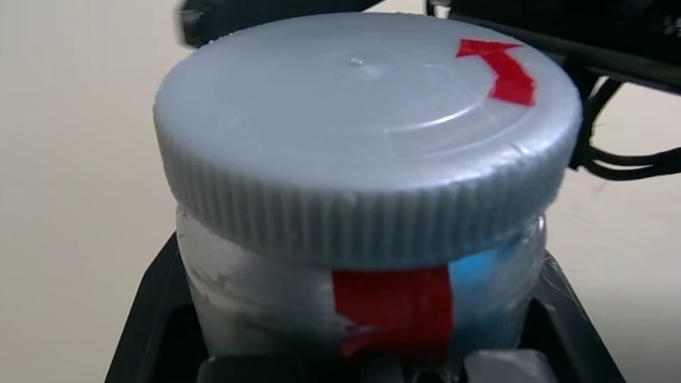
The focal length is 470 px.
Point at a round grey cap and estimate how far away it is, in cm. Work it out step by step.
Location: (357, 140)
Edge pixels: (159, 141), (574, 141)
Apparent span = 574 − 159 = 415 px
Actual span ≈ 5.6 cm
Depth = focal length × actual span / apparent span = 470 × 5.6 / 415 = 6.3 cm
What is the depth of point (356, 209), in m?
0.055
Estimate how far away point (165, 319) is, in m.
0.078
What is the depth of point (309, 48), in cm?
7.9
